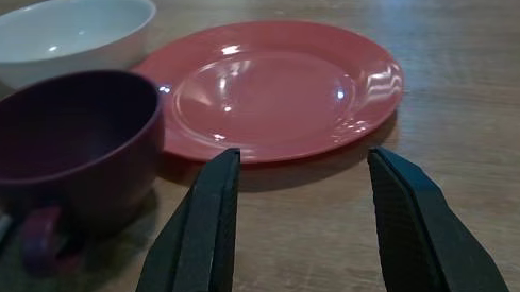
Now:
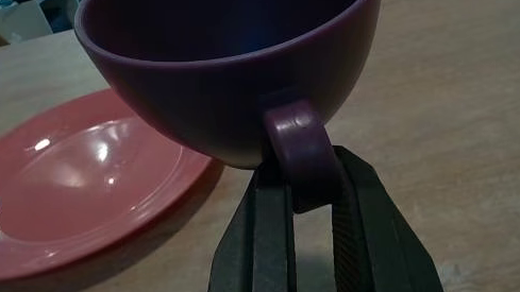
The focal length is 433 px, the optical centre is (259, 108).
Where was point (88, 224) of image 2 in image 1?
[258, 136]
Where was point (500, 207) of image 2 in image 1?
out of view
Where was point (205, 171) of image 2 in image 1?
[376, 124]
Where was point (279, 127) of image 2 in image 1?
moved
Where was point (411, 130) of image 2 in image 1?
out of view
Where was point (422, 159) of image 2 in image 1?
out of view
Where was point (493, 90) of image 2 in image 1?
out of view
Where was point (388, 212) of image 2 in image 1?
on the gripper
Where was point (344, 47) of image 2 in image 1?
on the gripper
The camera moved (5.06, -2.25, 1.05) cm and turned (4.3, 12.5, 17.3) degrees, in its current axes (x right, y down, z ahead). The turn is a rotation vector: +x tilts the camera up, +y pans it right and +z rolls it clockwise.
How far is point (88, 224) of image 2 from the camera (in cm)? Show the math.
Match in image 1: (258, 136)
Lens distortion: small
With the camera's turn undone = (258, 136) rotated by (-4.3, -12.5, -17.3) degrees = (177, 183)
Parallax in x = 177 − 88 = 89 px
Pixels from centre = 177 − 259 = -82 px
Depth = (focal length × move right − pixels from centre × move ahead) / parallax = (433 × 5.06 − (-82) × 1.05) / 89 = (2190.98 − (-86.1)) / 89 = 2277.08 / 89 = 25.6 cm
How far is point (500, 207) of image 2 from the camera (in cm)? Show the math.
Match in image 1: out of view, so can't triangulate
Estimated depth ≈ 19.6 cm
